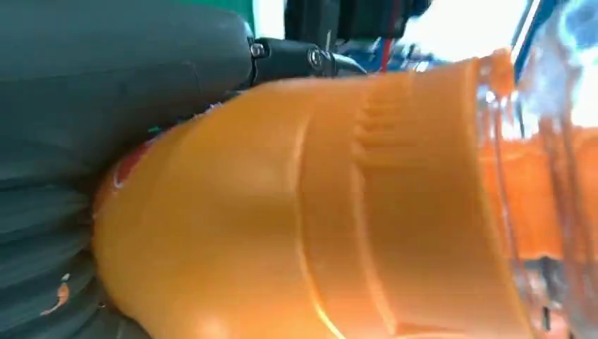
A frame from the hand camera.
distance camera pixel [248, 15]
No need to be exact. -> ~621 mm
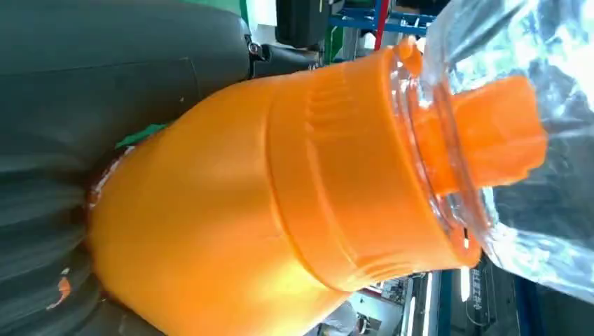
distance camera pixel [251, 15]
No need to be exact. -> ~668 mm
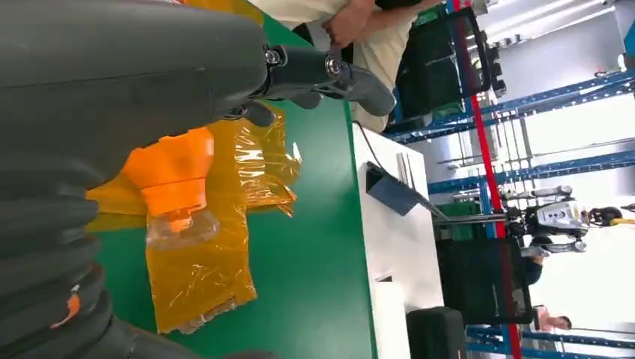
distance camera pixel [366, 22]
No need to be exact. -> ~878 mm
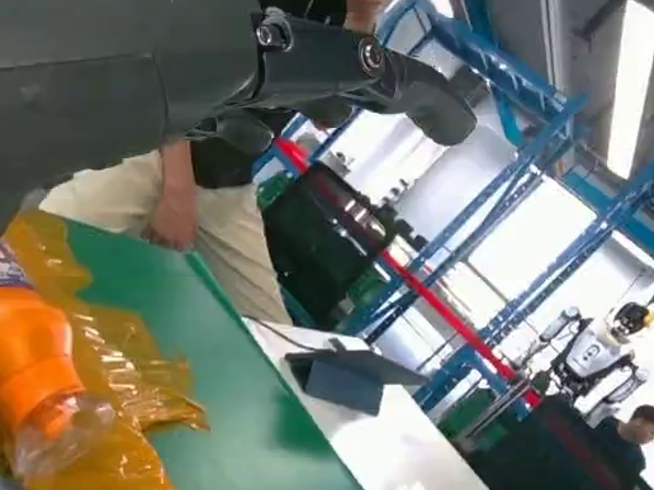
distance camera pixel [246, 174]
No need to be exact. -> ~1280 mm
